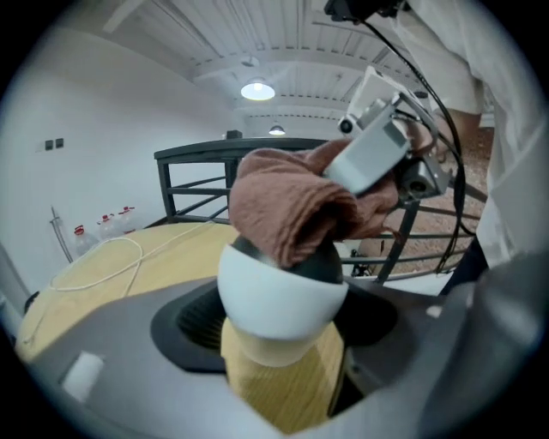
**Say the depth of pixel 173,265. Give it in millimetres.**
190

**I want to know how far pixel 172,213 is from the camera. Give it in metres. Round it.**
0.68

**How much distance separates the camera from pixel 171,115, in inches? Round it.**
52

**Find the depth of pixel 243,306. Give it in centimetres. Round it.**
7

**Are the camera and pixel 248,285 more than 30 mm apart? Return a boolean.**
True

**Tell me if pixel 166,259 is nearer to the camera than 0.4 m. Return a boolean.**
True

